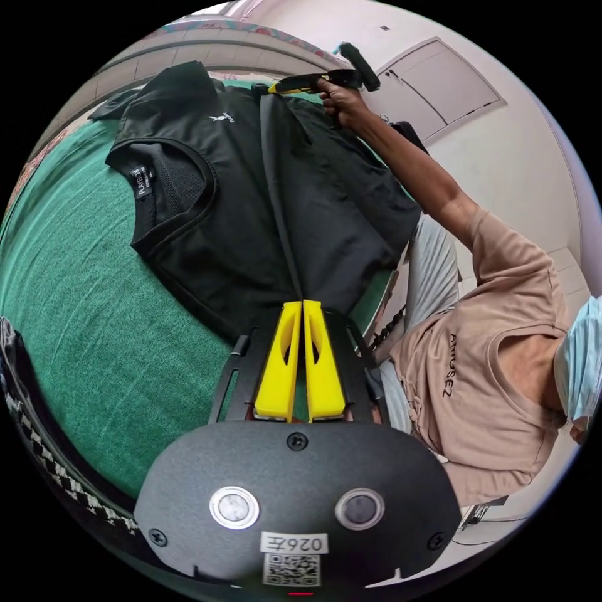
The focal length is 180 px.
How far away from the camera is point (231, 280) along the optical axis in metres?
0.20

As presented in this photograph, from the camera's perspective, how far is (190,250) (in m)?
0.17

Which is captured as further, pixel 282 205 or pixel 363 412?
pixel 282 205

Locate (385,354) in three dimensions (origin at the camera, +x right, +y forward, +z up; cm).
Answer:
(29.3, 58.2, -16.9)

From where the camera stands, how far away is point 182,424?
14.4 cm

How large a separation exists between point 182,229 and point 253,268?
0.323 ft

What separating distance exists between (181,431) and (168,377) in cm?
6.5

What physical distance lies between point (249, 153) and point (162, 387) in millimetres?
381

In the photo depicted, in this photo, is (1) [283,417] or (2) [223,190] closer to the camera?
(1) [283,417]

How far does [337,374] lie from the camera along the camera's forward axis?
0.08 m

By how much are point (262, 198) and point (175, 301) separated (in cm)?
19.2

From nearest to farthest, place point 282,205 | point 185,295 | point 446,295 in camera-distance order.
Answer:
point 185,295 < point 282,205 < point 446,295

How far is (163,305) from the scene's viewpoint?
6.34 inches

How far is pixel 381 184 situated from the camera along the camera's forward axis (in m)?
0.47

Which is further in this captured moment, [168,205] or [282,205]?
[282,205]

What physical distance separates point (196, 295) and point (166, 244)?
6.6 cm

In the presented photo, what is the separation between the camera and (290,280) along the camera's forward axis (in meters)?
0.24

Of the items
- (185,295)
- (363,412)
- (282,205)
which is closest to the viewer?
(363,412)

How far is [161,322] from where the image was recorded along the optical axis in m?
0.16

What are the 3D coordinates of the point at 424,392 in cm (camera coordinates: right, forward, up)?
(29.8, 34.4, -20.9)

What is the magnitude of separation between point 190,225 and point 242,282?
9.4cm

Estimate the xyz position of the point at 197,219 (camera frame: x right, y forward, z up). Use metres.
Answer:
(-0.129, 0.177, 0.106)

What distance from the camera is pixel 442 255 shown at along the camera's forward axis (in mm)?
524
